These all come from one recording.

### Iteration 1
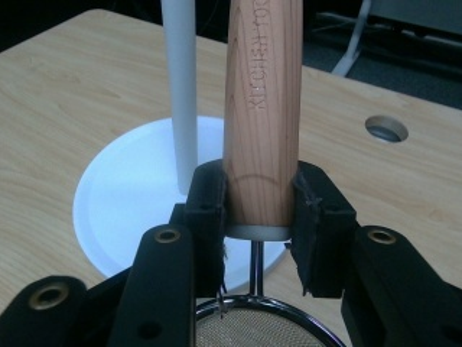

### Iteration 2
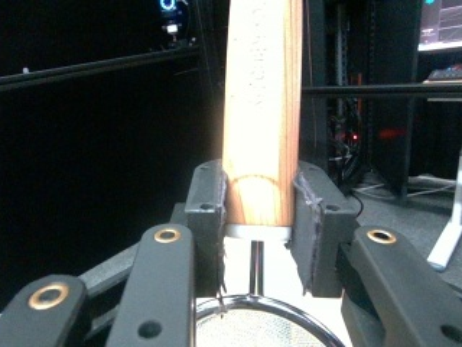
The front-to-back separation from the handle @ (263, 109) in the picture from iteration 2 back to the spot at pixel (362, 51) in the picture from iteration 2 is 63.3 inches.
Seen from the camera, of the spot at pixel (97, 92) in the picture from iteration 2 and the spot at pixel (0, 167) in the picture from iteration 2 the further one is the spot at pixel (97, 92) in the picture from iteration 2.
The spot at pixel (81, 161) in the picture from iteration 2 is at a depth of 46.6 inches.
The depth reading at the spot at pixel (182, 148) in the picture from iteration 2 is 61.2 inches.
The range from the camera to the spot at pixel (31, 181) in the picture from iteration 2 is 41.8 inches.
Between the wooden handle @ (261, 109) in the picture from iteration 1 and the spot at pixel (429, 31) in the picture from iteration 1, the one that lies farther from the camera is the spot at pixel (429, 31) in the picture from iteration 1.
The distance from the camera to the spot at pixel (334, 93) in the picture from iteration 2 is 44.4 inches.
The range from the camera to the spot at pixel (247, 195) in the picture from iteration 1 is 3.7 inches.
